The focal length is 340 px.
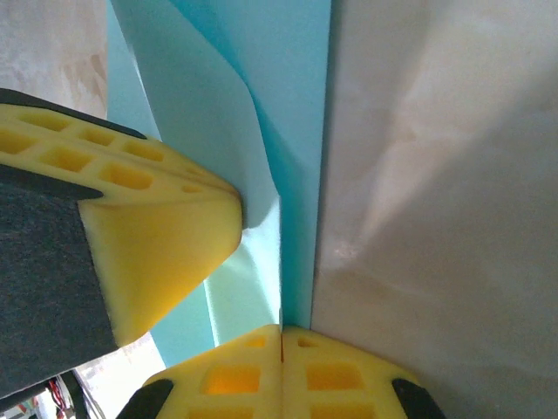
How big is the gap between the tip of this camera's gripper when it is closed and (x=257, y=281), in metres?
0.018

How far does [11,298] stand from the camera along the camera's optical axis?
0.062 metres

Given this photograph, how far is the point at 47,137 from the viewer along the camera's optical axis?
7.6cm

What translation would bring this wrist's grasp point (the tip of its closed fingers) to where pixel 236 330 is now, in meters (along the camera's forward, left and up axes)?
(0.016, 0.014, -0.002)

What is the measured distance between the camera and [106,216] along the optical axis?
60mm

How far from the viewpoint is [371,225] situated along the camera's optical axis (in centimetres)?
6.7

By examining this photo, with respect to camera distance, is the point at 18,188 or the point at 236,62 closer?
the point at 18,188

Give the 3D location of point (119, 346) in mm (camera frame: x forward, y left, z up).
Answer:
(73, 34, -28)

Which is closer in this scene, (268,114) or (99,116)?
(268,114)

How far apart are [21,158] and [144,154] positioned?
0.107ft

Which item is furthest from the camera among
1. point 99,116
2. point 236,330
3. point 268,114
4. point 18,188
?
point 99,116

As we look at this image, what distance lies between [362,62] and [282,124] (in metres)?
0.022

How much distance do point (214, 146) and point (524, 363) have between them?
0.079 m

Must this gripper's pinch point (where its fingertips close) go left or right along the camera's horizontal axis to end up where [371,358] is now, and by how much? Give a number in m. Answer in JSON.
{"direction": "right", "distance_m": 0.019}

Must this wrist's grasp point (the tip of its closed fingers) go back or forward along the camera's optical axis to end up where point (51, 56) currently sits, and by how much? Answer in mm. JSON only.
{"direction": "forward", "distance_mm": 79}

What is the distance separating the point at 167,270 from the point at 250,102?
0.137ft

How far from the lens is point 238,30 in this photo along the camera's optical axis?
78 millimetres

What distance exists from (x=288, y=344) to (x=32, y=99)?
9.4 cm

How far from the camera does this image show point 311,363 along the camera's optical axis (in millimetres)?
71

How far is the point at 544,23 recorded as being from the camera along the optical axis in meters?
0.043

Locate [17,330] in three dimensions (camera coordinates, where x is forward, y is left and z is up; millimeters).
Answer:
(65, 50, -22)

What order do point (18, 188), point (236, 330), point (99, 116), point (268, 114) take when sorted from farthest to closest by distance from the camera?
point (99, 116), point (236, 330), point (268, 114), point (18, 188)

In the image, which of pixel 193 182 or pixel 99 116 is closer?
pixel 193 182

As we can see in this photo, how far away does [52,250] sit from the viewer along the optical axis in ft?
0.196

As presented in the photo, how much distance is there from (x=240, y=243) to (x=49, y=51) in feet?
0.519

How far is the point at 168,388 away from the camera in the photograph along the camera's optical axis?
6.1 centimetres

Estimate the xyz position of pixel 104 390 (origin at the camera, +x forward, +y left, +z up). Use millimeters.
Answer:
(269, 139, -140)
